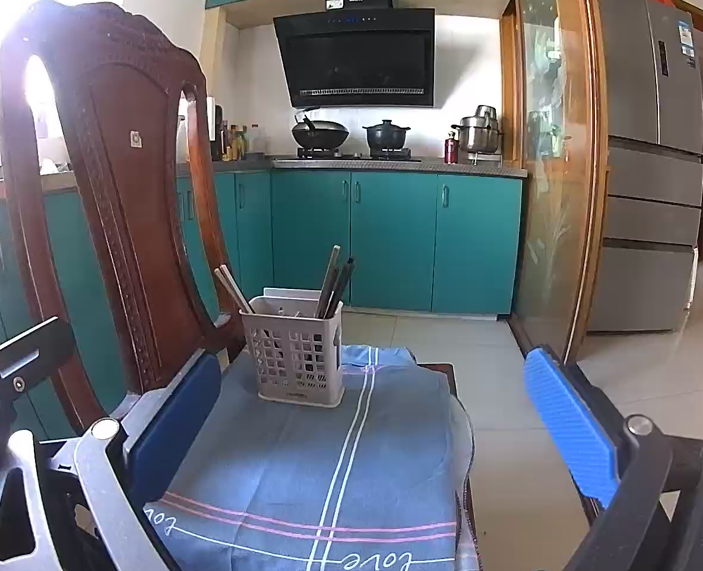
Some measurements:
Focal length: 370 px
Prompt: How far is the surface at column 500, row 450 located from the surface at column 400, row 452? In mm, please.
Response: Roughly 718 mm in a straight line.

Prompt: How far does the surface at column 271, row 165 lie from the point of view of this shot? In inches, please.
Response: It's 68.7 in away.

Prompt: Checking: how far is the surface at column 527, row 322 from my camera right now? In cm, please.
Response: Close to 152.7 cm.

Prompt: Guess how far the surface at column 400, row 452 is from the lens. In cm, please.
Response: About 43.6 cm from the camera.

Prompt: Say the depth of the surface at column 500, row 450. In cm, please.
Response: About 96.9 cm.

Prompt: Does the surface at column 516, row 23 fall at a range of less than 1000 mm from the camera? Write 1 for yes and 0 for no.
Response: 0

